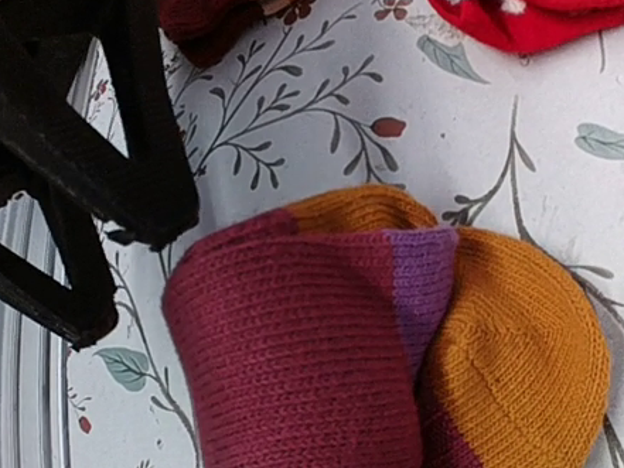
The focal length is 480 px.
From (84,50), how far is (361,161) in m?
0.093

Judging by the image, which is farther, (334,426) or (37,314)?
(37,314)

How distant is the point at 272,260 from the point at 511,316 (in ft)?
0.177

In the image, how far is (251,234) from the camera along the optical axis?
90mm

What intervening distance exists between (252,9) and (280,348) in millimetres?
159

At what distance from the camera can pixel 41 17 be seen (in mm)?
87

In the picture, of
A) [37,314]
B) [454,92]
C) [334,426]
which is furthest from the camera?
[454,92]

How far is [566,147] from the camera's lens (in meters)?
0.115

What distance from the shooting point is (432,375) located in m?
0.097

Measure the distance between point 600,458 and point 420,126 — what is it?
10.2 centimetres

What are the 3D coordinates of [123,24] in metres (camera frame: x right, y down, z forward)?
(-0.043, -0.048, 0.098)

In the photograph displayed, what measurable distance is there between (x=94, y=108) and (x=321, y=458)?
235 millimetres

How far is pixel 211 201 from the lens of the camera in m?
0.169

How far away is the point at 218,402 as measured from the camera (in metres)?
0.079

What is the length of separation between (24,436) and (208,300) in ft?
0.552

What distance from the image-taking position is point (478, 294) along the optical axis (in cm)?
10.3

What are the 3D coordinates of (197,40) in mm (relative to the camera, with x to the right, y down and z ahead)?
(-49, -84, 193)

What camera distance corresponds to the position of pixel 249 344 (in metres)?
0.079

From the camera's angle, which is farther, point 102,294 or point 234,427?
point 102,294

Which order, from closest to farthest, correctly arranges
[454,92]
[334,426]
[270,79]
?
[334,426]
[454,92]
[270,79]

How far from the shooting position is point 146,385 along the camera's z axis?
0.154 meters

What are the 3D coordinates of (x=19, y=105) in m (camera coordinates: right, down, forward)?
(-0.050, -0.023, 0.071)

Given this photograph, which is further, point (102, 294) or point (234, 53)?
point (234, 53)
